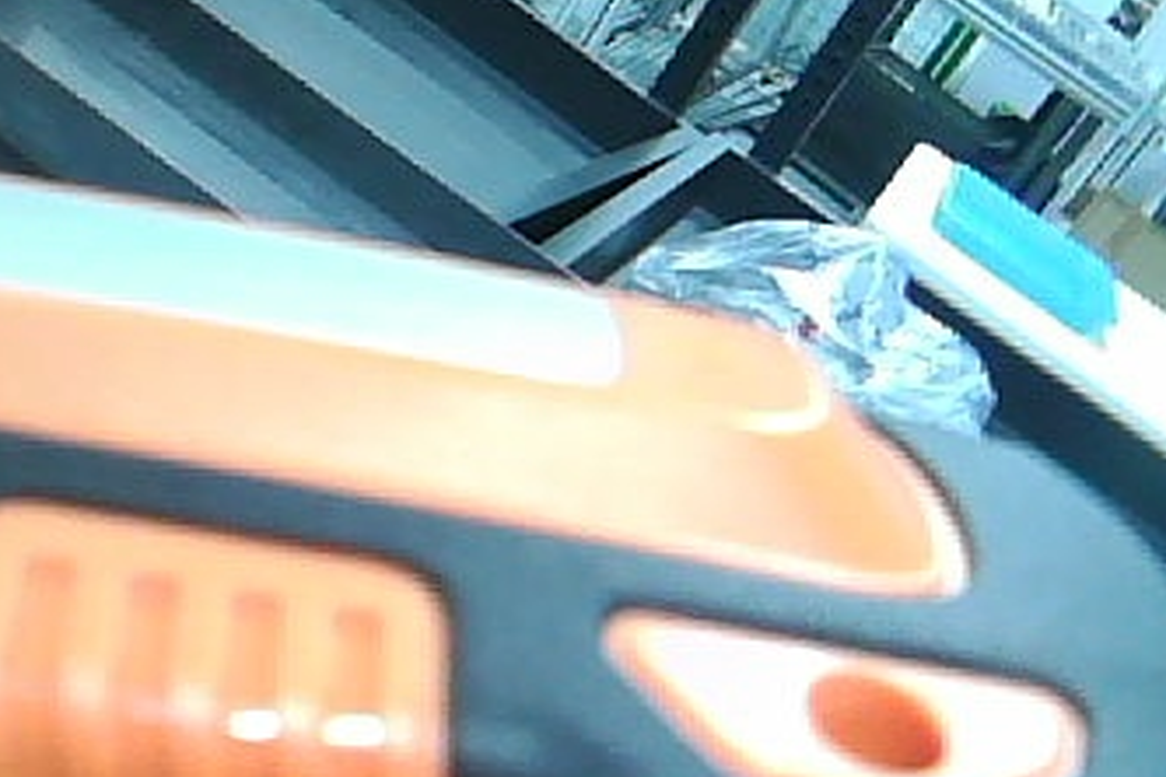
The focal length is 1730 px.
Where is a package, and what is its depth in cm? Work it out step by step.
Location: (824, 285)
Edges: (704, 234), (993, 392)
Apparent size = √((993 − 704)² + (392 − 234)²) = 329 px
Actual size ≈ 28.9 cm
Depth = focal length × actual size ÷ apparent size = 1730 × 28.9 ÷ 329 = 152.0 cm
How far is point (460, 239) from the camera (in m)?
0.993
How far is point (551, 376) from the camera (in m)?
0.085
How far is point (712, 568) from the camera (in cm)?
7.1
